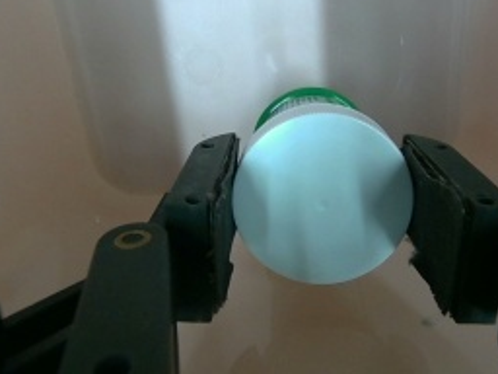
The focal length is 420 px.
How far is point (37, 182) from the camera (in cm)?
16.6
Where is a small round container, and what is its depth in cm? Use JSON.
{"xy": [323, 191], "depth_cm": 7.5}
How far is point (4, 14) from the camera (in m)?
0.143
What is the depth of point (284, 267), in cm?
7.8
